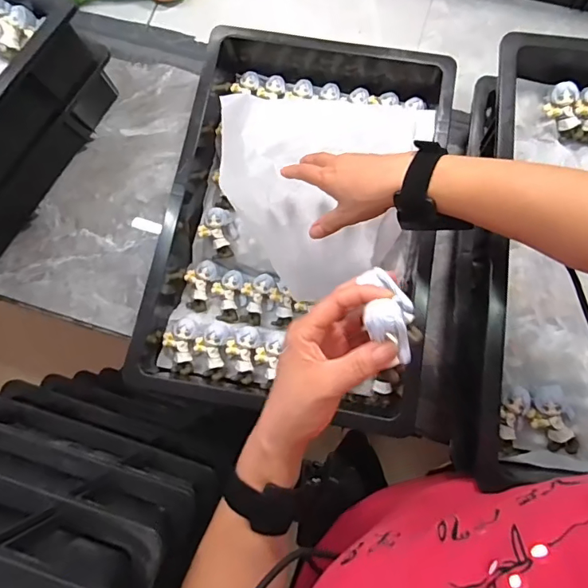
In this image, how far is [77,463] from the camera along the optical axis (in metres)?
0.447

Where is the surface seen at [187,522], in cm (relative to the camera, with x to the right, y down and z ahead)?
(-9.0, 19.3, 44.0)

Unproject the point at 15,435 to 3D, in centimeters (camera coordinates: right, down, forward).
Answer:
(-24.6, 12.1, 45.4)

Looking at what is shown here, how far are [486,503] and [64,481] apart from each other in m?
0.343

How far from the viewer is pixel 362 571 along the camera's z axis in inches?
11.82

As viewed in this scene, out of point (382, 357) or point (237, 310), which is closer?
point (382, 357)

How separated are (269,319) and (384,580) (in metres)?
0.336

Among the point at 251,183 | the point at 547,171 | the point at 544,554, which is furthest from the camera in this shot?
the point at 251,183

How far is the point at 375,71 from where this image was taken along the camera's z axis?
0.586 m

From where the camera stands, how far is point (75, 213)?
629mm

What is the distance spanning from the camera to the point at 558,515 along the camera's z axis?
27.1cm

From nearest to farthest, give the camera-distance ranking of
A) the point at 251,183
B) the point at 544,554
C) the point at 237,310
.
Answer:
the point at 544,554, the point at 251,183, the point at 237,310

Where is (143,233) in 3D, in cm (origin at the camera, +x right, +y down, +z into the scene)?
(-19.3, -8.5, 61.6)

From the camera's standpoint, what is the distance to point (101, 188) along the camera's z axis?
0.632 m

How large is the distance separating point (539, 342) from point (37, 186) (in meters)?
0.629

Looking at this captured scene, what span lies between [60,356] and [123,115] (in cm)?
126.6

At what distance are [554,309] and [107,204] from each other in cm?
55.2

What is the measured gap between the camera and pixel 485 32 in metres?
0.603

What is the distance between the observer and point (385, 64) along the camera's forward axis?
0.580 meters

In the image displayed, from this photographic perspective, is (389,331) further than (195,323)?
No

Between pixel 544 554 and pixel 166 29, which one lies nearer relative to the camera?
pixel 544 554

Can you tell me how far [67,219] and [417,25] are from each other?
21.67 inches

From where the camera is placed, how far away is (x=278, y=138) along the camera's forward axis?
0.566 metres
